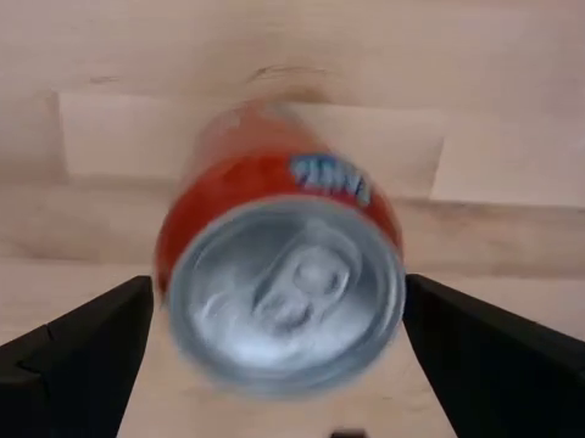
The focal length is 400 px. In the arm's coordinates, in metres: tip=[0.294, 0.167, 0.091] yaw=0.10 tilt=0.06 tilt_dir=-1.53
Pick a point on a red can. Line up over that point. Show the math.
Red can: pixel (277, 305)
Where the gripper would land: (281, 289)
Gap right in the picture: about -0.003 m
Gap up in the picture: about 0.009 m, after correcting for the viewing angle (in raw pixels, the point is below the landing spot)
Picture right, in the arm's axes = (cos(yaw), sin(yaw)) = (cos(0.10), sin(0.10)) = (0.995, 0.100)
Picture up, in the arm's axes = (-sin(yaw), cos(yaw)) = (-0.100, 0.995)
Move = gap right * picture right + gap up * picture up = -0.003 * (0.995, 0.100) + 0.009 * (-0.100, 0.995) = (-0.004, 0.009) m
Target = tip + move = (0.294, 0.167) + (-0.004, 0.009) = (0.290, 0.176) m
Length of the move = sqrt((-0.004)^2 + 0.009^2) = 0.010 m
Lined up before moving (within 0.02 m)? 0.010 < 0.02, so yes
